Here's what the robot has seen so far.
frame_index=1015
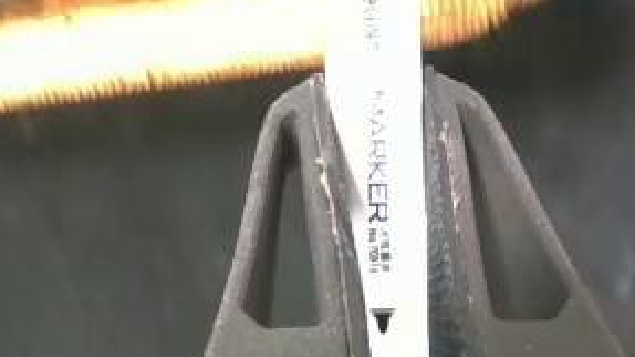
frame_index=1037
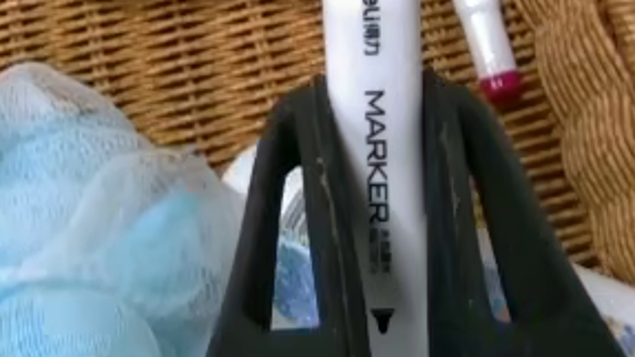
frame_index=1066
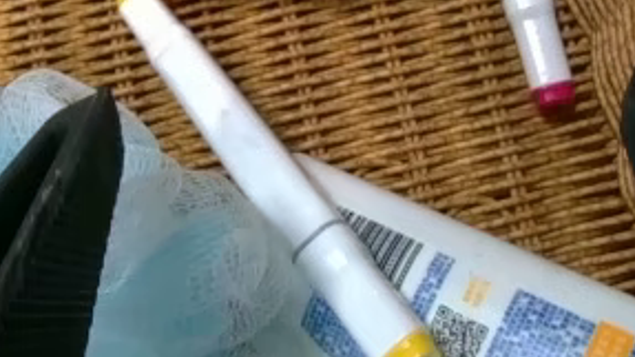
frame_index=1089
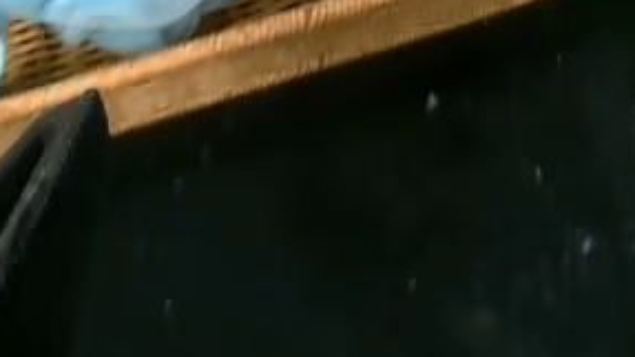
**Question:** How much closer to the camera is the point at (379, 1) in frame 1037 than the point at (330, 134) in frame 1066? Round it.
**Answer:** 12 cm

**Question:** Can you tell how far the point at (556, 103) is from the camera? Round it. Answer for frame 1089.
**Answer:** ~32 cm

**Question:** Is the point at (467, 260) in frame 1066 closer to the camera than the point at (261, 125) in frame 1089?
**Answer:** Yes

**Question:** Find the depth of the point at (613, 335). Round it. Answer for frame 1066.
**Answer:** ~15 cm

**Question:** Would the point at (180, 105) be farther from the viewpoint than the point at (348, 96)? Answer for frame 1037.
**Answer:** Yes

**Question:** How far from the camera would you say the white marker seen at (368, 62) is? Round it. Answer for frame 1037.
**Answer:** ~11 cm

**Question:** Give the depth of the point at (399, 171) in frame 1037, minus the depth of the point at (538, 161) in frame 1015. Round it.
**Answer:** -13 cm

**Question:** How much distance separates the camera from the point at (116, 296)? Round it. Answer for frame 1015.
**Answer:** ~24 cm

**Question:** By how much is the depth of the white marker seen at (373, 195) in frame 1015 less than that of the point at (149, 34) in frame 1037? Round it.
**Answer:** 14 cm

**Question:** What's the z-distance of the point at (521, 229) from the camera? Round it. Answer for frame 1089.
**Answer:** ~31 cm

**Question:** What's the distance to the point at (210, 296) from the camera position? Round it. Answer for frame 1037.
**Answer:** ~16 cm

